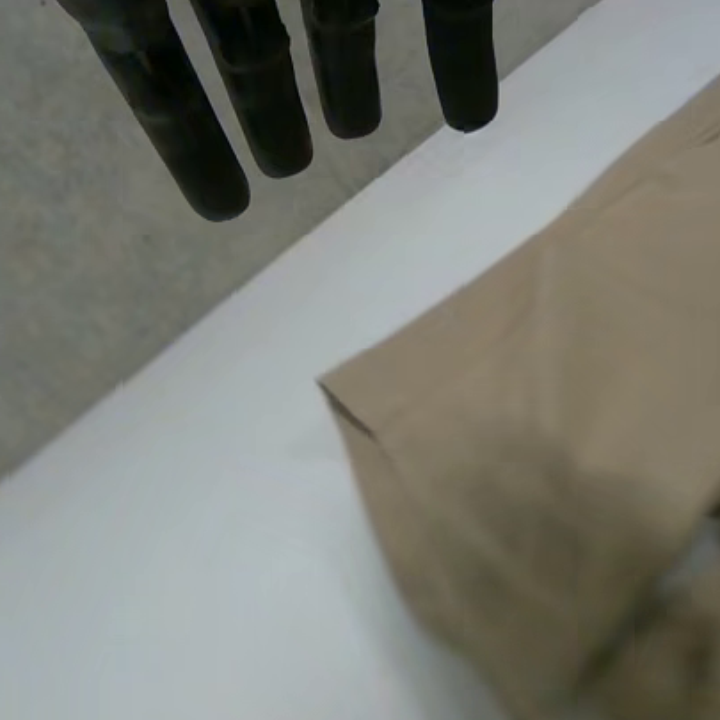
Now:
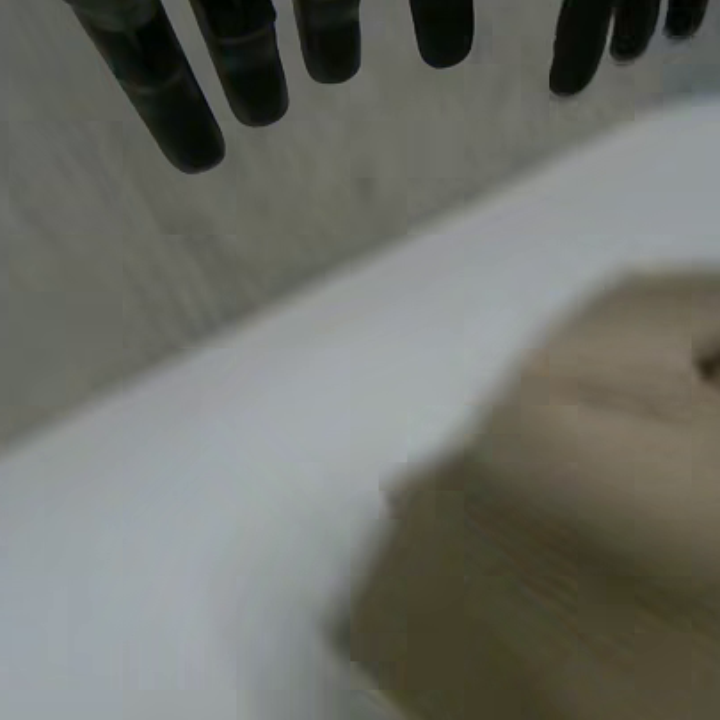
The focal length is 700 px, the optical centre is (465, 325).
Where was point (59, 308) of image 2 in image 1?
[169, 238]
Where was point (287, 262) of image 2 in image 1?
[346, 163]
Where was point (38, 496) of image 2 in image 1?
[207, 386]
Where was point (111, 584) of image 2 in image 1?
[300, 425]
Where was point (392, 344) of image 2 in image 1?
[462, 212]
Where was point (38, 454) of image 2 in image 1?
[187, 359]
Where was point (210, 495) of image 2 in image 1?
[351, 353]
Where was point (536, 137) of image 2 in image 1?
[544, 4]
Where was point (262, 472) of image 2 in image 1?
[387, 328]
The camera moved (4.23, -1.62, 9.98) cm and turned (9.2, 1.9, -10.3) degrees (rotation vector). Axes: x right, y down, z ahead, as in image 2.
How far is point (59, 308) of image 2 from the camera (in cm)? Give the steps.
Match in image 1: (169, 238)
Lens distortion: small
With the camera's turn undone = (169, 238) rotated by (-9.2, -1.9, 10.3) degrees = (156, 296)
Disparity in x = 156 − 59 = 97 px
Pixels from centre = 156 − 465 = -309 px
Depth = (focal length × move right − pixels from centre × move ahead) ÷ disparity = (700 × 4.23 − (-309) × 9.98) ÷ 97 = (2961 − (-3083.82)) ÷ 97 = 6044.82 ÷ 97 = 62.3 cm
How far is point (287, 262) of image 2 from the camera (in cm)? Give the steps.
Match in image 1: (346, 163)
Lens distortion: small
With the camera's turn undone = (346, 163) rotated by (-9.2, -1.9, 10.3) degrees = (346, 257)
Disparity in x = 346 − 287 = 59 px
Pixels from centre = 346 − 465 = -119 px
Depth = (focal length × move right − pixels from centre × move ahead) ÷ disparity = (700 × 4.23 − (-119) × 9.98) ÷ 59 = (2961 − (-1187.62)) ÷ 59 = 4148.62 ÷ 59 = 70.3 cm
